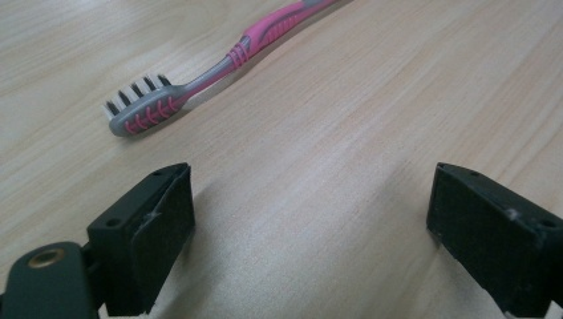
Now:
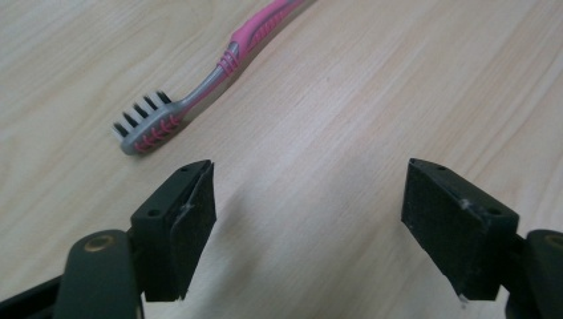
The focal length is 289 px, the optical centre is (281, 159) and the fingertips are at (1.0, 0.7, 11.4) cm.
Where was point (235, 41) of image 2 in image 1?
[247, 35]
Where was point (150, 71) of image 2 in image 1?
[156, 60]
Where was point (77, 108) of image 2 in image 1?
[72, 89]
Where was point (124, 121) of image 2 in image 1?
[117, 100]
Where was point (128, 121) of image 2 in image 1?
[122, 100]
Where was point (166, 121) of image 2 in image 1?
[164, 104]
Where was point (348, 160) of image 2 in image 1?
[360, 161]
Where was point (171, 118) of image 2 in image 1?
[170, 102]
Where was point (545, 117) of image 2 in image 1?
out of view
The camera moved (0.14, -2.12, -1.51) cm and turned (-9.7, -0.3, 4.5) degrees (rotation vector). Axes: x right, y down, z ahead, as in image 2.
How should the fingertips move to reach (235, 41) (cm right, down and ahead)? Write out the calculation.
Same point in image 1: (247, 35)
Lens distortion: small
Corrected for the turn = (247, 35) rotated by (9.7, 0.3, -4.5) degrees = (233, -25)
Parallax in y = -25 − 41 = -66 px
Pixels from centre = -25 − 159 = -184 px
Depth = (focal length × move down − pixels from centre × move ahead) ÷ parallax = (289 × (-2.12) − (-184) × (-1.51)) ÷ (-66) = (-612.68 − 277.84) ÷ (-66) = -890.52 ÷ (-66) = 13.5 cm
Right of the camera = (x − centre x) × depth ÷ focal length = (235 − 281) × 13.5 ÷ 289 = -2.1 cm
Down from the camera = (y − centre y) × depth ÷ focal length = (41 − 159) × 13.5 ÷ 289 = -5.5 cm
From the fingertips = (right, down, depth) − fingertips = (-2.1, -5.5, 13.5) − (1.0, 0.7, 11.4) = (-3.1, -6.2, 2.1) cm
Is that point where the fingertips would close? no
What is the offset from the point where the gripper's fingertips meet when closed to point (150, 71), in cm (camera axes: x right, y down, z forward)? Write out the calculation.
Same point in image 1: (156, 60)
Lens distortion: small
Corrected for the turn = (156, 60) rotated by (9.7, 0.3, -4.5) degrees = (139, 13)
Parallax in y = 13 − 71 = -58 px
Pixels from centre = 13 − 159 = -146 px
Depth = (focal length × move down − pixels from centre × move ahead) ÷ parallax = (289 × (-2.12) − (-146) × (-1.51)) ÷ (-58) = (-612.68 − 220.46) ÷ (-58) = -833.14 ÷ (-58) = 14.4 cm
Right of the camera = (x − centre x) × depth ÷ focal length = (150 − 281) × 14.4 ÷ 289 = -6.5 cm
Down from the camera = (y − centre y) × depth ÷ focal length = (71 − 159) × 14.4 ÷ 289 = -4.4 cm
From the fingertips = (right, down, depth) − fingertips = (-6.5, -4.4, 14.4) − (1.0, 0.7, 11.4) = (-7.5, -5.1, 3.0) cm
Is that point where the fingertips would close? no
